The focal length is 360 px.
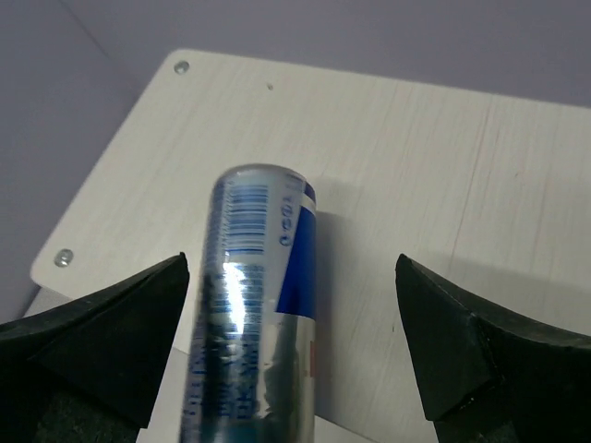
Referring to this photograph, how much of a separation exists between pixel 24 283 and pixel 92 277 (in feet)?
1.771

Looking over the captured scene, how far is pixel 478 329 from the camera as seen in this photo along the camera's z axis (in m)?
0.078

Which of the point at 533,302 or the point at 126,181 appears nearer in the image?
the point at 533,302

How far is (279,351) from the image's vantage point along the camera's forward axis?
0.122 m

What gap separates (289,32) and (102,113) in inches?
16.78

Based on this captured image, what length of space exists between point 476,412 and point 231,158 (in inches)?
7.53

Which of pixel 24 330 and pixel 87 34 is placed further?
pixel 87 34

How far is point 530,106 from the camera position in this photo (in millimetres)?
206

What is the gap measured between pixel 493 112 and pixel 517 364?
0.185 meters

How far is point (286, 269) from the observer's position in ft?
0.439

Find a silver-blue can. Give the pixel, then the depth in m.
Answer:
(263, 305), 0.126 m

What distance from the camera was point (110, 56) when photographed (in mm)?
652

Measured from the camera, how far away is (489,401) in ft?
0.238

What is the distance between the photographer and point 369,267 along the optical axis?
18.6 cm

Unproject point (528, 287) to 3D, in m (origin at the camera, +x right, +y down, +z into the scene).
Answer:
(0.105, 0.032, 0.168)

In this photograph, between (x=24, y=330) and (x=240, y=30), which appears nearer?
(x=24, y=330)

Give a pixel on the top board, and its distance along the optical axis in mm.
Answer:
(416, 157), 206 mm

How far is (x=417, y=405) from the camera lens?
158 millimetres

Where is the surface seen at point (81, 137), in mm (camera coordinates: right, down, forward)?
(-401, -148, 651)
